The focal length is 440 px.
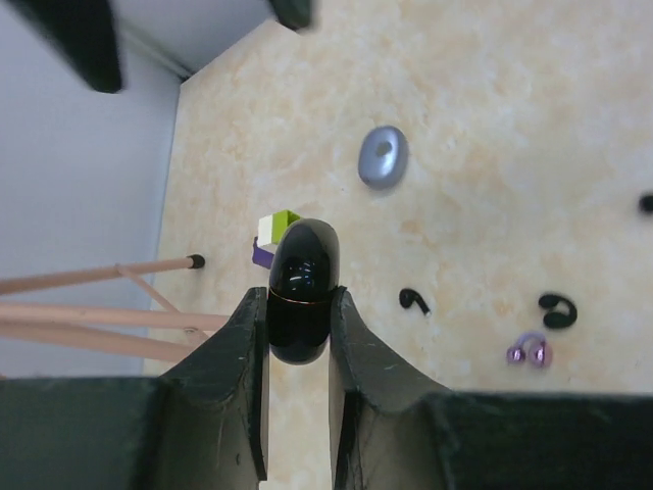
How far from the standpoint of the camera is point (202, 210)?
0.640 m

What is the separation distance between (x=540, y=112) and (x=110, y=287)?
0.588m

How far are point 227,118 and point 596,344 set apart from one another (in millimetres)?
567

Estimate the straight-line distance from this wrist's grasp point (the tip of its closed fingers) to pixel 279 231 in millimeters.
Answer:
286

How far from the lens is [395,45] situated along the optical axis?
1.652ft

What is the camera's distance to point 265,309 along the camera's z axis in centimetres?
12.4

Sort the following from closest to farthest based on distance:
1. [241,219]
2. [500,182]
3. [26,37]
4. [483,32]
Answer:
1. [500,182]
2. [483,32]
3. [241,219]
4. [26,37]

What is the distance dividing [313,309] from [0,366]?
55.5 centimetres

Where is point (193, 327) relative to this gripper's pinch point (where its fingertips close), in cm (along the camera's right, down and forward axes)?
(-9.7, 4.6, 19.5)

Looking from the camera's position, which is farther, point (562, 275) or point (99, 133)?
point (99, 133)

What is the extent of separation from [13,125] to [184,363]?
26.76 inches

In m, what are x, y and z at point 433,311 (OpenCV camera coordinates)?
(0.089, 0.057, 0.380)

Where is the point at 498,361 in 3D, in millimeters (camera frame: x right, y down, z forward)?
(128, 87, 336)

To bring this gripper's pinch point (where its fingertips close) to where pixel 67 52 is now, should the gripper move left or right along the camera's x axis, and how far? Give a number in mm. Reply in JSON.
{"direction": "left", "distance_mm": 60}

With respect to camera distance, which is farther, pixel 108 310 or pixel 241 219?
pixel 241 219

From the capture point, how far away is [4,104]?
583 mm

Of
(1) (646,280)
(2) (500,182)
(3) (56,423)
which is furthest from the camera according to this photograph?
(2) (500,182)

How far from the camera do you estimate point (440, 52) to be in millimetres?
461

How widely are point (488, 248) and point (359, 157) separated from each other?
15.8 centimetres

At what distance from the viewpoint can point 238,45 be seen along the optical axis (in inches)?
28.67

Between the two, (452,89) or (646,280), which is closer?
(646,280)

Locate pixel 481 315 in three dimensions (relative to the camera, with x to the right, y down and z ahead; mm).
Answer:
(121, 56, 355)

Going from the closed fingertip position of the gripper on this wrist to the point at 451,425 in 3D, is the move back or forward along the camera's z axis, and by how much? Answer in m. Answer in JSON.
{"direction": "back", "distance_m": 0.108}

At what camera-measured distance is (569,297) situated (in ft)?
1.055

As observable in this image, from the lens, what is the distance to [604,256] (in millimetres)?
317

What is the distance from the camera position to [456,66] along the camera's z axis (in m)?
0.444
